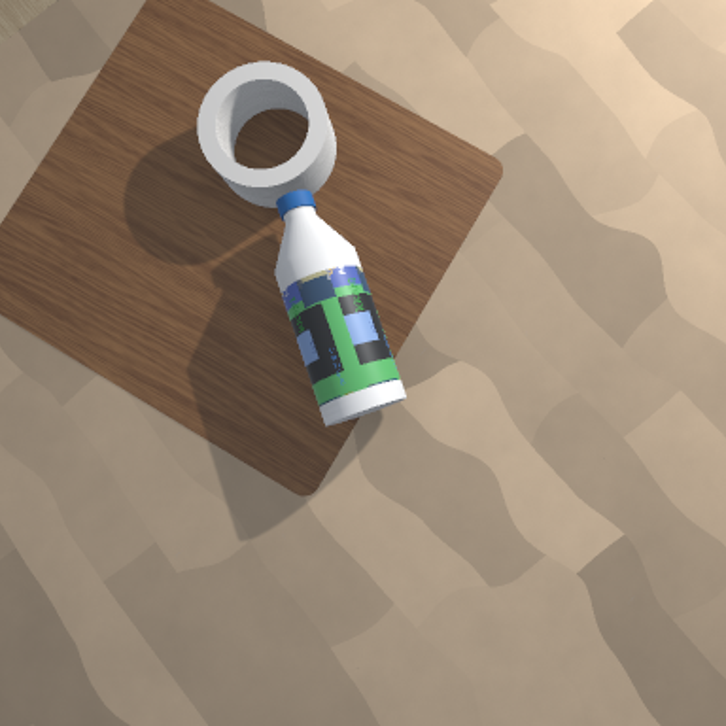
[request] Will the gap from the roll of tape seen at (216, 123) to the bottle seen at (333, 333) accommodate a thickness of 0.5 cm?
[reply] yes
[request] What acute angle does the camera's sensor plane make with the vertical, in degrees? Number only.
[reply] 82
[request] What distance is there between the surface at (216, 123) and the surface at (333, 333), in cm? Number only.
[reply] 20.3
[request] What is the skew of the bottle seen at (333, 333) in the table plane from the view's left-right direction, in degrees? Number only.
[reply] 71
